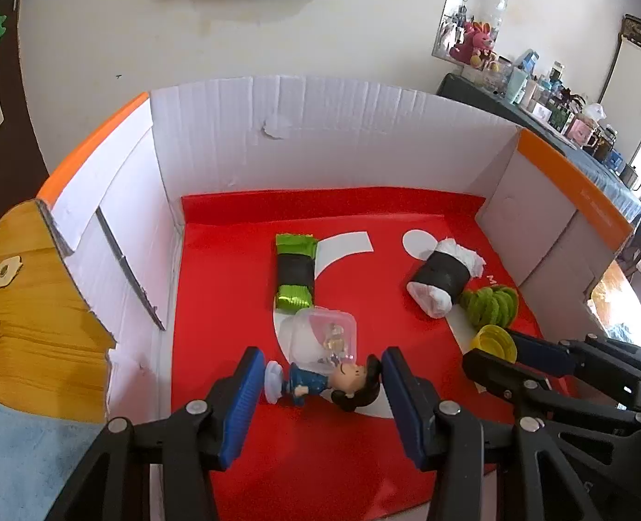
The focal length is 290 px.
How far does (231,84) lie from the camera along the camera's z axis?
13.6 centimetres

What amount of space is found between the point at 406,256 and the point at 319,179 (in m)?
0.085

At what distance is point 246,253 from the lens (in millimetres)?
187

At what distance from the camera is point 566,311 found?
15.0cm

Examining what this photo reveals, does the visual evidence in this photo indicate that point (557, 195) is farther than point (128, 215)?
Yes

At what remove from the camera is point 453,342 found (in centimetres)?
16.0

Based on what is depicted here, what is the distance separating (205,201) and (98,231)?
0.105 metres

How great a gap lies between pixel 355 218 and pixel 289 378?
0.462ft

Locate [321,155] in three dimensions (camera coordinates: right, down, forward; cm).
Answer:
(0.1, -7.1, 18.4)

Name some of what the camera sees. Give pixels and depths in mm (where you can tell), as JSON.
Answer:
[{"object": "cardboard box", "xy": [322, 136], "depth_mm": 174}, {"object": "little doll", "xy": [329, 379], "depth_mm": 115}, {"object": "clear plastic tub", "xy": [322, 338]}]

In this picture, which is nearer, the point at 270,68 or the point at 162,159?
the point at 162,159

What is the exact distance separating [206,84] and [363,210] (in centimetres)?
14.8

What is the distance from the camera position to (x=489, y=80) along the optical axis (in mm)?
813

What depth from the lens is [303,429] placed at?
118mm

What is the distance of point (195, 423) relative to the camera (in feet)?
0.209

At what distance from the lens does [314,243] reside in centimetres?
19.0

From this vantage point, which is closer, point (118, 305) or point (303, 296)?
point (118, 305)

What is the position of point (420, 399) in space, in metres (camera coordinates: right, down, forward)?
(0.031, 0.043, 0.077)
